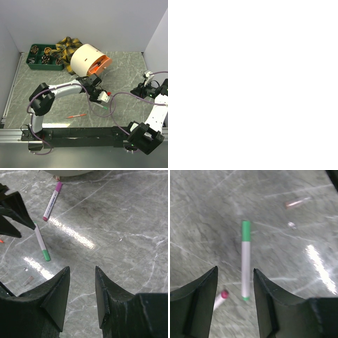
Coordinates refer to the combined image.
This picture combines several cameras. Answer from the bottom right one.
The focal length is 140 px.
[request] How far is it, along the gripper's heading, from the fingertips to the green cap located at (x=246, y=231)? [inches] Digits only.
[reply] 3.1
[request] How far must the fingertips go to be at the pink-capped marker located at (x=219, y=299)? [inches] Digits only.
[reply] 3.8
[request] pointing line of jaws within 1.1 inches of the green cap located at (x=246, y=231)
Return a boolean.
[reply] True
